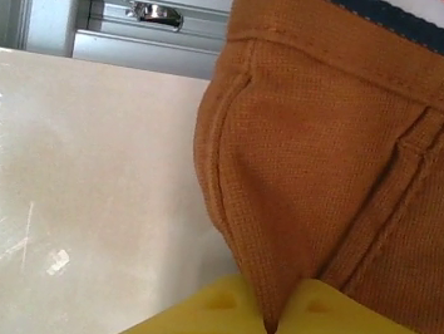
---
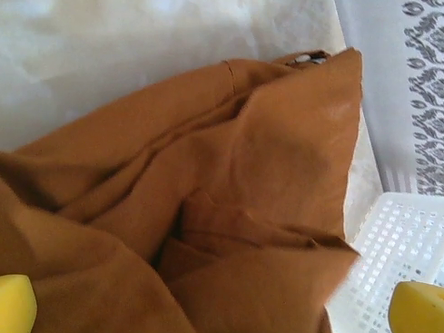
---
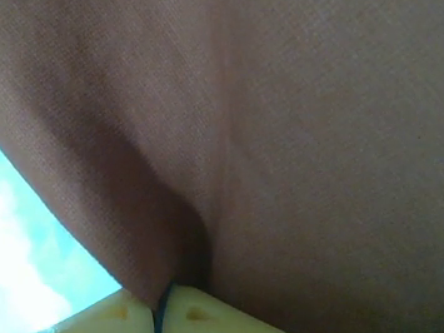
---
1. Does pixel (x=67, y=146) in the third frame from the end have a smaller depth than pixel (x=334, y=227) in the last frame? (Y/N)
Y
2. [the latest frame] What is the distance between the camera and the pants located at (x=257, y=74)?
12.4 cm
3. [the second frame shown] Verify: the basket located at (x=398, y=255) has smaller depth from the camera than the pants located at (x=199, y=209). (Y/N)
N
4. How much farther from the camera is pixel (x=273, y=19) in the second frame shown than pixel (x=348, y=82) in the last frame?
10.4 cm
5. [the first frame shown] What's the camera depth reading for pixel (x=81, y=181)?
10.3 cm
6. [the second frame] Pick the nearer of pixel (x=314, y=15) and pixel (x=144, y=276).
pixel (x=144, y=276)
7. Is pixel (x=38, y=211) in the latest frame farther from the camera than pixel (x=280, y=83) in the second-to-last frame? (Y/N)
N
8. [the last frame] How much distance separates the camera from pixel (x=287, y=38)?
12.1 cm
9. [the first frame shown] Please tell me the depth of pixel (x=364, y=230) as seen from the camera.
10.7 cm
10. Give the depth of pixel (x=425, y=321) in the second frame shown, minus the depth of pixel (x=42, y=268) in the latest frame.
-7.9 cm
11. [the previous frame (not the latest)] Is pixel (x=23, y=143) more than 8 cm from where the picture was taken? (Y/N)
Y
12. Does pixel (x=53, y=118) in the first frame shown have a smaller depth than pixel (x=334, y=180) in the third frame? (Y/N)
Y
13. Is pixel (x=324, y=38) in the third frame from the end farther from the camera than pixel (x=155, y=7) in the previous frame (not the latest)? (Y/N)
N
